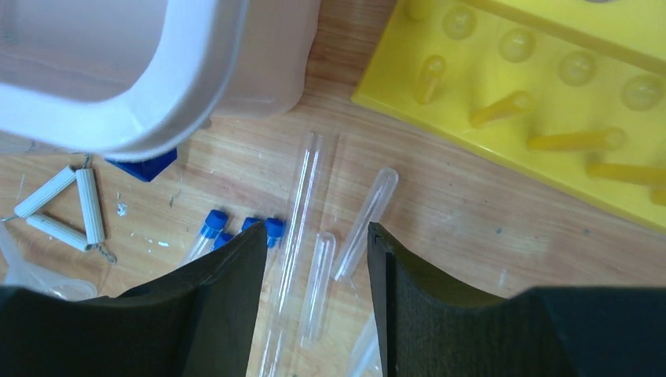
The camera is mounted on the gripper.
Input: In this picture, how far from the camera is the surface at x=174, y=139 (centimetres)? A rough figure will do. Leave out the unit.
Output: 8
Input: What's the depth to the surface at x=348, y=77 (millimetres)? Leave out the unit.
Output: 206
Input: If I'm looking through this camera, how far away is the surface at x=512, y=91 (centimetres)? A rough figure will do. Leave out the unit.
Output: 18
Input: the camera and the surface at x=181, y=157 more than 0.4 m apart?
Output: nope
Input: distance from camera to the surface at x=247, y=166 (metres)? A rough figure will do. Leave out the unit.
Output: 0.22
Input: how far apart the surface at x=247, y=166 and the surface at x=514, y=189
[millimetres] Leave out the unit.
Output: 165
